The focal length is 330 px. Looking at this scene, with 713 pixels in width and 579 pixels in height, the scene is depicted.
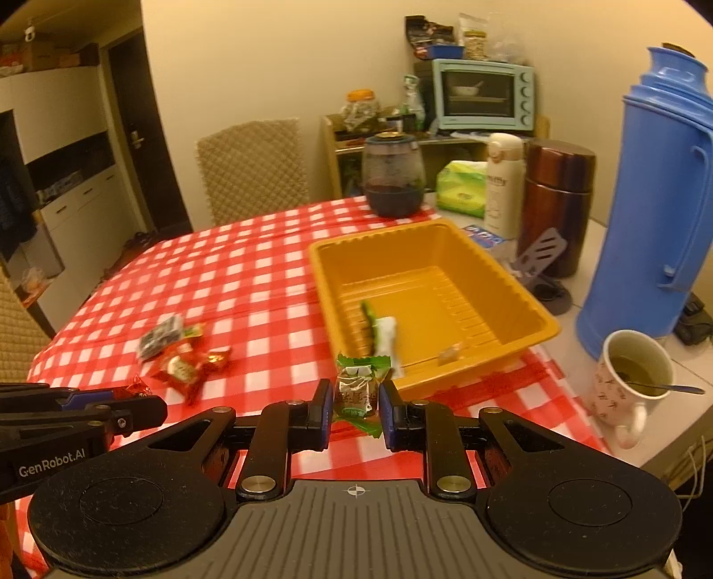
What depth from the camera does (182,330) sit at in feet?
1.34

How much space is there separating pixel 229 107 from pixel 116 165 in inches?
81.57

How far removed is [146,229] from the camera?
2819 millimetres

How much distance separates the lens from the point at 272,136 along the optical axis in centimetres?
114.8

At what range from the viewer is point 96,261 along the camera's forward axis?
81.51 inches

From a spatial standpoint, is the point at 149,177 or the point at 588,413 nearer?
the point at 588,413

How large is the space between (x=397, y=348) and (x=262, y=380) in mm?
158

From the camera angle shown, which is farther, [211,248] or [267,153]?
[267,153]

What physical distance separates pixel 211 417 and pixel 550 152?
1.563 feet

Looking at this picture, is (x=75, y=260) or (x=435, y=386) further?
(x=75, y=260)

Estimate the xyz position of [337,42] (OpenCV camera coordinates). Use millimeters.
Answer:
(-79, -1147, 1105)

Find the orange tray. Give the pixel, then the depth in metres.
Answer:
[546,332], 0.276 metres

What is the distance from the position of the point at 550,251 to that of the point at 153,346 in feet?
1.77

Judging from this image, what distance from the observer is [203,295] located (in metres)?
0.52

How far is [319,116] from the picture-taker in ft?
4.23

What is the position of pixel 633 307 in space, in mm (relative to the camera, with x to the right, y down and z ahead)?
(289, -1, 258)

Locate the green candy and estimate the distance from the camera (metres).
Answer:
(354, 387), 0.140 metres

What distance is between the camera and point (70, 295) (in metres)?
1.75

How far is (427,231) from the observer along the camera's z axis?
476mm
